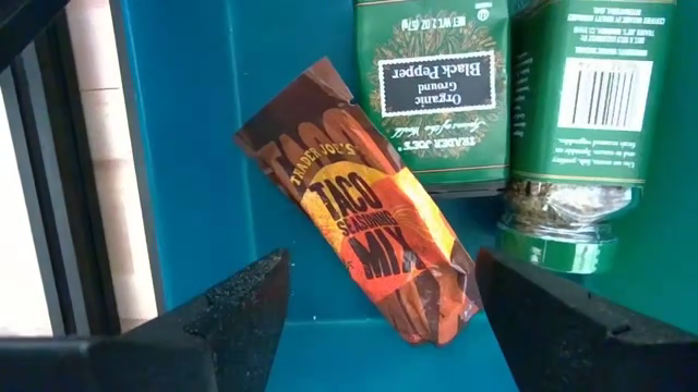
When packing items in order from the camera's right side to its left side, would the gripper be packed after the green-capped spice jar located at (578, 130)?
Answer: Yes.
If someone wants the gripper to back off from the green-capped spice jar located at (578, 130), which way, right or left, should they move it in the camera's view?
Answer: Left.
